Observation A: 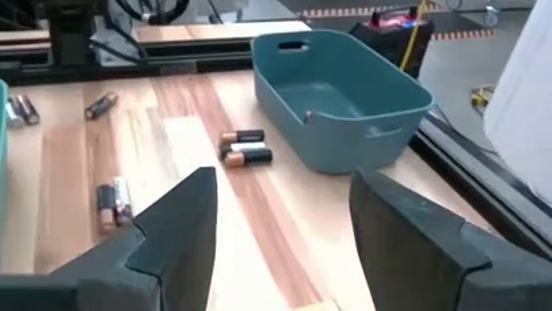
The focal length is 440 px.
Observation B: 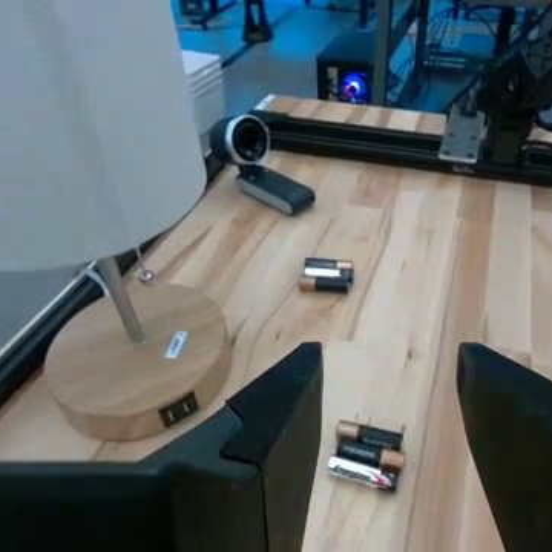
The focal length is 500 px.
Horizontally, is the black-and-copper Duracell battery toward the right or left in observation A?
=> left
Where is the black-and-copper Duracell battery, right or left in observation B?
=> right
